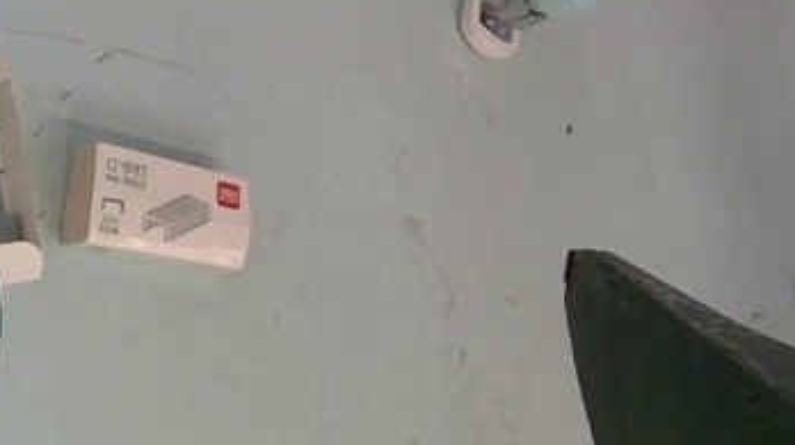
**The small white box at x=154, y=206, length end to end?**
2.3 in

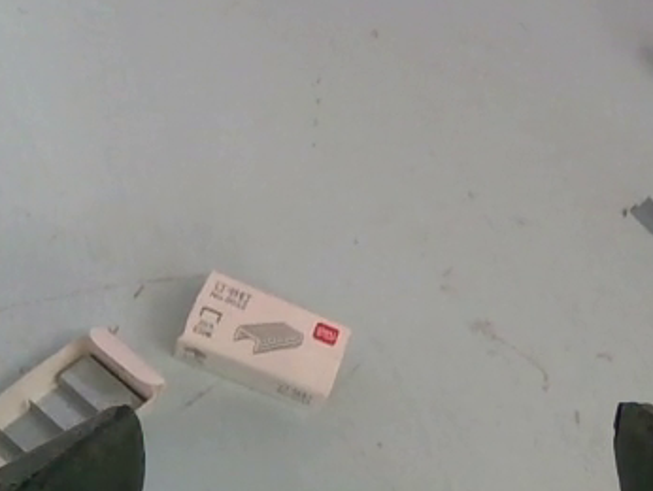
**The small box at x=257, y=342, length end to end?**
2.1 in

